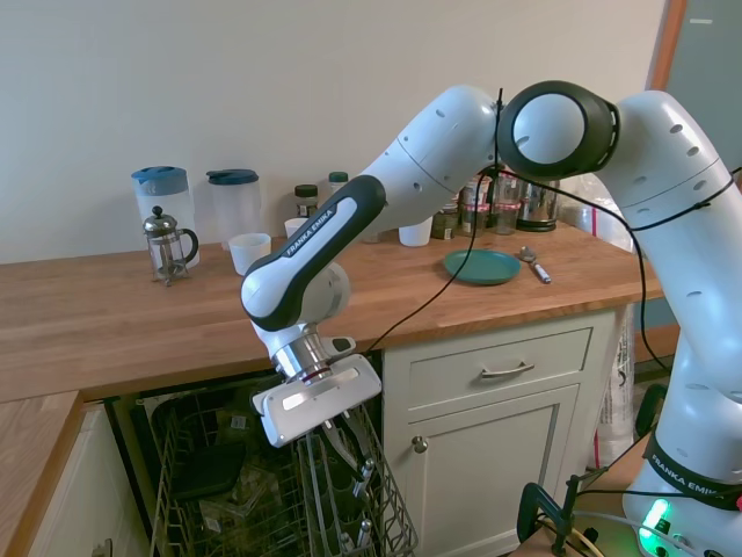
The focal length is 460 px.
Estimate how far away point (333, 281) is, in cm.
68.4
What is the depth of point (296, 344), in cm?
70.2
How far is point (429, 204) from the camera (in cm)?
60.0
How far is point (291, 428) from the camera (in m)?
0.651
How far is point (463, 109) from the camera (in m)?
0.551
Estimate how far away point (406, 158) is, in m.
0.577
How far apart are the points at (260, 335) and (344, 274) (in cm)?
16.6
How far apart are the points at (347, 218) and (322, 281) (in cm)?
12.4
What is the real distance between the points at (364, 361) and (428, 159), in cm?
35.1
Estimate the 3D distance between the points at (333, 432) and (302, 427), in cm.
5.1
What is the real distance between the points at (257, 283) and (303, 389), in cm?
18.6
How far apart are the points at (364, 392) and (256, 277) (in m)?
0.260
